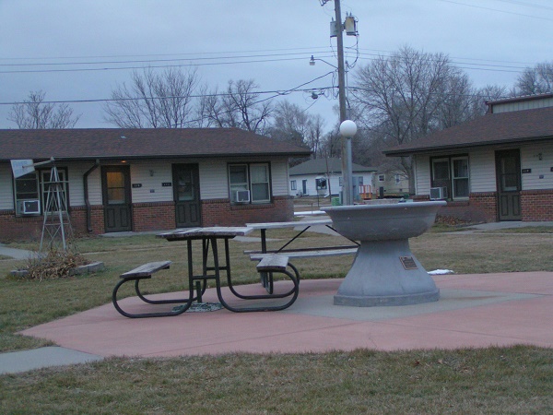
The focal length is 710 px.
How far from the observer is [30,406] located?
4.75 metres

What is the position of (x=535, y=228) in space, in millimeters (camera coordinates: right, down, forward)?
(7766, 623, 21250)

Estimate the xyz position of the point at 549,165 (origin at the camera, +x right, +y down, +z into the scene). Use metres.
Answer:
(9.14, -1.40, 23.66)

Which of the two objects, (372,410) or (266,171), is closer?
(372,410)

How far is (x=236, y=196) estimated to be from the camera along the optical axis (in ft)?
93.0

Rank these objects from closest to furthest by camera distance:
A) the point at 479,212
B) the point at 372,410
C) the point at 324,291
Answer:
the point at 372,410, the point at 324,291, the point at 479,212

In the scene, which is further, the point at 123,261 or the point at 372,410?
the point at 123,261

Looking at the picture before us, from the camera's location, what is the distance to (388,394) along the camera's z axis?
4.70 metres

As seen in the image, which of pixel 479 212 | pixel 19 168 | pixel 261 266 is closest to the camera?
pixel 261 266

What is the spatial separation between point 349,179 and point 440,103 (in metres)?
34.5

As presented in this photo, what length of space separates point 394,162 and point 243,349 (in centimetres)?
6374

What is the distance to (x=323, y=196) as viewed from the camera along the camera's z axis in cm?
6969

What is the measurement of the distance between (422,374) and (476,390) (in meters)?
0.48

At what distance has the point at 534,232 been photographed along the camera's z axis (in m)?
20.2

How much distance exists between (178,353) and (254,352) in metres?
0.70

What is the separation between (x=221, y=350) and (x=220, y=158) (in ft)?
71.3

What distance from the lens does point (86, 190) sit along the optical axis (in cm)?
2655

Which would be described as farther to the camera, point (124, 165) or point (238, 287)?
point (124, 165)

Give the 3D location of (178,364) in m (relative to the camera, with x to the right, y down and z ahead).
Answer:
(-0.80, 1.28, 5.77)

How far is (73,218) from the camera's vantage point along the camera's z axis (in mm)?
26172

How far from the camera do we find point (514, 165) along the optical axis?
24844 millimetres

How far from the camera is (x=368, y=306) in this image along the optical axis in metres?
8.28

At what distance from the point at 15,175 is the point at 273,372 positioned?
34.8 ft
